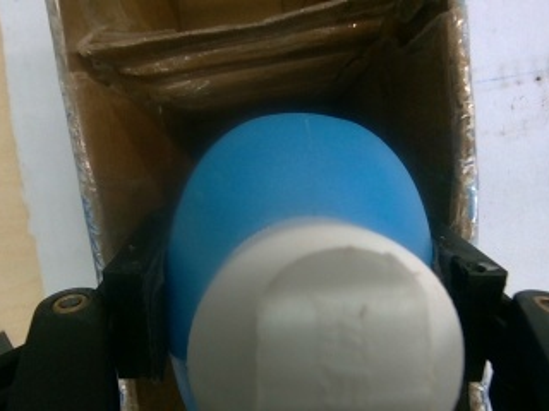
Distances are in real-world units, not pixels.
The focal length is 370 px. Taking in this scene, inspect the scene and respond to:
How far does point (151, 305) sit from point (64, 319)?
1.6 centimetres

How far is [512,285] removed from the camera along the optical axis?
27.6 centimetres

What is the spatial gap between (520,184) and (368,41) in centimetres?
19.7

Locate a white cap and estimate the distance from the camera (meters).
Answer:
[326, 326], 0.054 meters

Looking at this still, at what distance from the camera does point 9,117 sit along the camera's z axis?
0.27m

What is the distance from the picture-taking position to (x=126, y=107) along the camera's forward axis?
126mm

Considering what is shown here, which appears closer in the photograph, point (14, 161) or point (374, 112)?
point (374, 112)

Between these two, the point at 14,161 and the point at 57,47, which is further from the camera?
the point at 14,161

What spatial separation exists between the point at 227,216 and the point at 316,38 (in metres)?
0.08

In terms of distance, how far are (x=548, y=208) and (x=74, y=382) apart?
31.2 cm

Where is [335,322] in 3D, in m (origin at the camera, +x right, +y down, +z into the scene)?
(0.009, 0.017, 0.054)

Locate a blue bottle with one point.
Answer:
[297,187]

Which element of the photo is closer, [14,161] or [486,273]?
[486,273]

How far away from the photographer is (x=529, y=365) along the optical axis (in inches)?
2.46

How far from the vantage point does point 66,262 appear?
0.27 meters

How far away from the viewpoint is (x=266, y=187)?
76mm

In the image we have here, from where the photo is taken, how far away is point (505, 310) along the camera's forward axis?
0.247 feet

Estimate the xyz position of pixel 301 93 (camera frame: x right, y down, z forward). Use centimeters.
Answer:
(1.3, -5.8, 19.4)

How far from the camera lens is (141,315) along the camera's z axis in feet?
0.23
